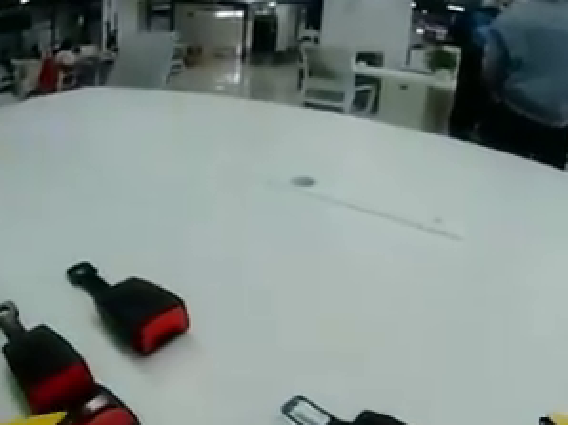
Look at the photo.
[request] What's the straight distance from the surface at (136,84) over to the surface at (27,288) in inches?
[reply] 65.9 in
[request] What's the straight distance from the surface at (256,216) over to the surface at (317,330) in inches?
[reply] 8.9 in
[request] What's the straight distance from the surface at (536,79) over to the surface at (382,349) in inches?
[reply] 63.8 in
